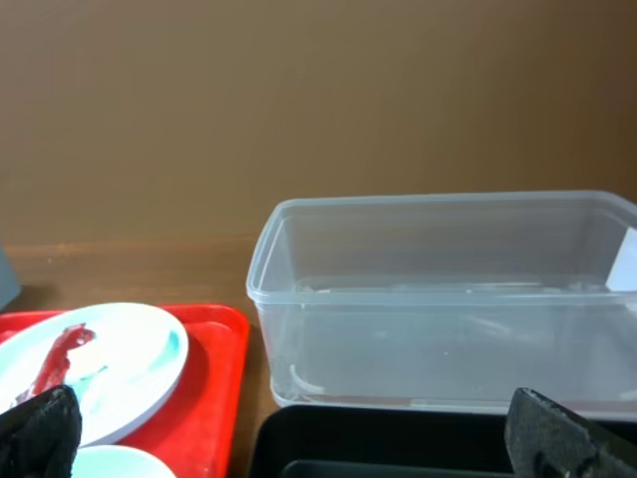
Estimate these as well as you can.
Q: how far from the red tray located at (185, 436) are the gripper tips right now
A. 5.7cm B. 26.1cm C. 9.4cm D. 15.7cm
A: B
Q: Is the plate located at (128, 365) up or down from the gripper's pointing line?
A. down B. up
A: A
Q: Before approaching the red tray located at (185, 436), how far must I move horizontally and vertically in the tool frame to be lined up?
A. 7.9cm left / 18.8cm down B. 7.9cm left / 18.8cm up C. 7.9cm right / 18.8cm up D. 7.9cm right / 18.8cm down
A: A
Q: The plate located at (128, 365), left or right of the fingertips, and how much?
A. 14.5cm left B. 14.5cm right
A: A
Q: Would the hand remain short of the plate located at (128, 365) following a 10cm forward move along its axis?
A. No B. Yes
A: B
